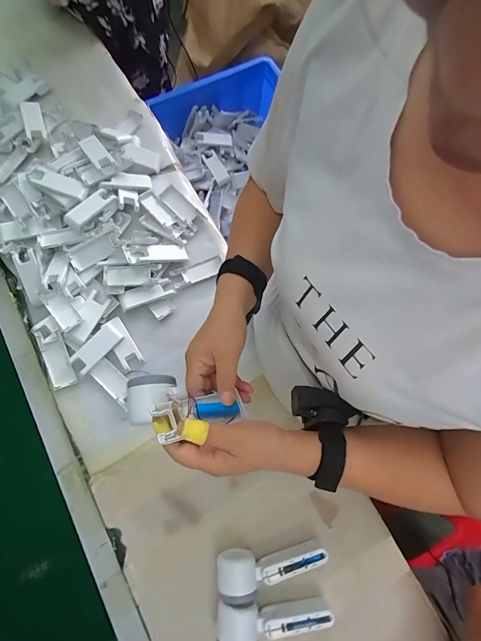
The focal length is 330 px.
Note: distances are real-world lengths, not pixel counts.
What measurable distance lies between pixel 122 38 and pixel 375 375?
1037mm

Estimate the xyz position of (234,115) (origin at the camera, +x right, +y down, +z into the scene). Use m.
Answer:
(-0.018, -0.565, 0.946)

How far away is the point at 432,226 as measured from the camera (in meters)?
0.20

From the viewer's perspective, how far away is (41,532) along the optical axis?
53.7 cm

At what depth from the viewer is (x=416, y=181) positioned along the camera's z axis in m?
0.20

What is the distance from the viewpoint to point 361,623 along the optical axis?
50.6 centimetres

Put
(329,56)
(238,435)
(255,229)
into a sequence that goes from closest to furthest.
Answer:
(329,56) → (238,435) → (255,229)

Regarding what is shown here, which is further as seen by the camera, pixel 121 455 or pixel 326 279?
pixel 121 455

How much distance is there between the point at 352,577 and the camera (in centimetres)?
52.0

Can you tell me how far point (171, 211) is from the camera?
685 mm

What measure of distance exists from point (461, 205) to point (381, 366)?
11.3 centimetres

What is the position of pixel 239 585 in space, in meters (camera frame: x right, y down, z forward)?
(-0.002, 0.387, 0.471)

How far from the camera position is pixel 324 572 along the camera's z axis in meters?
0.53

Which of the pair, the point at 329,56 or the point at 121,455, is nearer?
the point at 329,56

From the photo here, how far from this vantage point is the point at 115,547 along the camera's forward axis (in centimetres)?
50.9

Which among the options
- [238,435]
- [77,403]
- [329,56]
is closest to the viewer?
[329,56]

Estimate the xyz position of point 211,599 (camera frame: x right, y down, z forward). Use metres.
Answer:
(-0.046, 0.430, 0.496)

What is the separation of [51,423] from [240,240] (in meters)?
0.45

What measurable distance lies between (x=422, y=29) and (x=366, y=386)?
223mm

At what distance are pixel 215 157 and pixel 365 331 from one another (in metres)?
0.82

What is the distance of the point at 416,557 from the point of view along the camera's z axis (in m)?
0.81

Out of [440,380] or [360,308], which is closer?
[440,380]

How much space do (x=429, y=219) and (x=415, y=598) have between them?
603 mm
